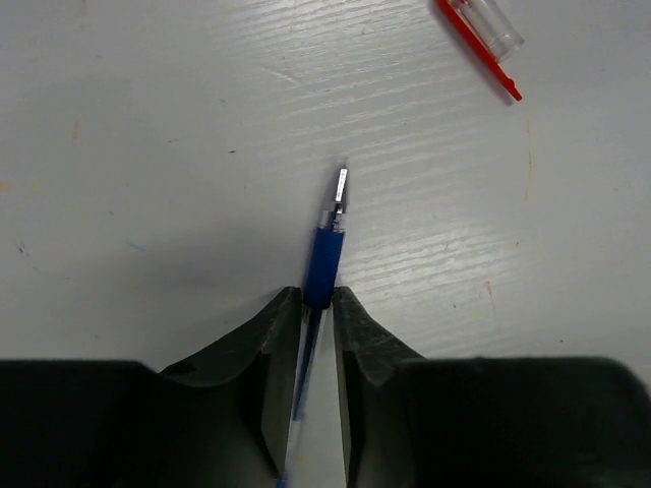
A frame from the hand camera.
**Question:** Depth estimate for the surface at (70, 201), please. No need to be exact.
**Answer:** 5in

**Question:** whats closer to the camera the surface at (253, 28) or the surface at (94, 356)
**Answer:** the surface at (253, 28)

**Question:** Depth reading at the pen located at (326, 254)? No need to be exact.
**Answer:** 6in

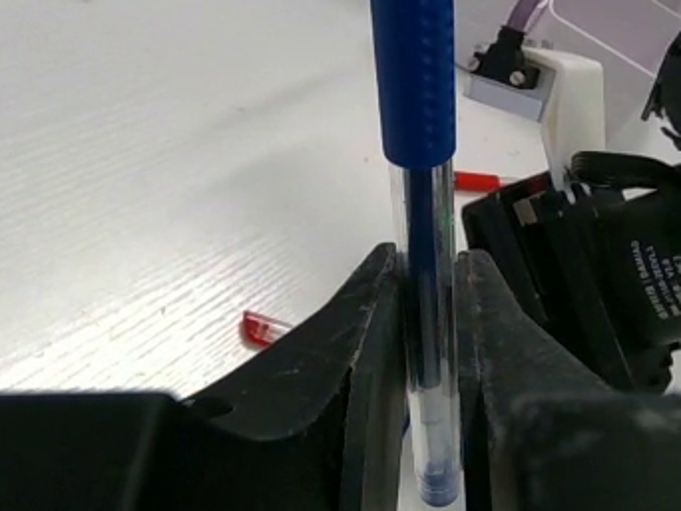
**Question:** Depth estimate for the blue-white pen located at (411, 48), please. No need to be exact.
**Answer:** 4in

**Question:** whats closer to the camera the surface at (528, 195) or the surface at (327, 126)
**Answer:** the surface at (528, 195)

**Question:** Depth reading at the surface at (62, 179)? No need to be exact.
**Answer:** 15in

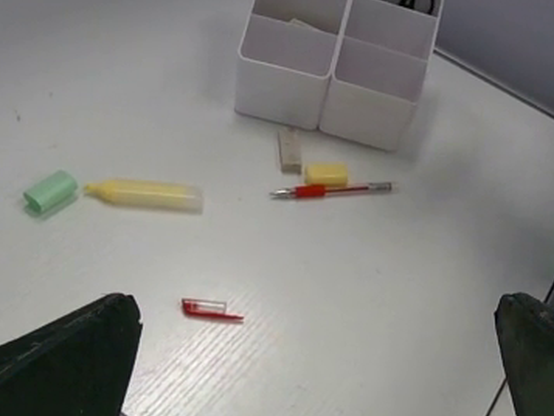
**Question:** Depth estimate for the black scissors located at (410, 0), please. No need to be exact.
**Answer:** 26in

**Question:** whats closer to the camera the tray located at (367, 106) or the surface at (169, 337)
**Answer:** the surface at (169, 337)

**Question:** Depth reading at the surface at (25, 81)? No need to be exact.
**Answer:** 25in

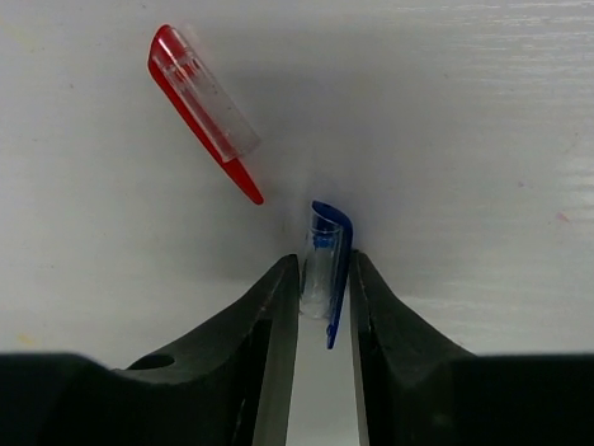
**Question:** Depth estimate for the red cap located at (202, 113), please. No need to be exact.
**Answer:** 5in

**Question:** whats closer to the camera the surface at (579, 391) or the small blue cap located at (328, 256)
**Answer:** the surface at (579, 391)

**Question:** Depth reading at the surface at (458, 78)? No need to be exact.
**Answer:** 5in

